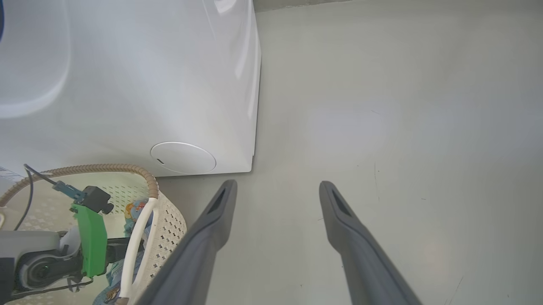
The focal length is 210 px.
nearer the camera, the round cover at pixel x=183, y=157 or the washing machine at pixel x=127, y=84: the washing machine
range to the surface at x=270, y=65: 588 millimetres
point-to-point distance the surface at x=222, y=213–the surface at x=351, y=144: 377 millimetres
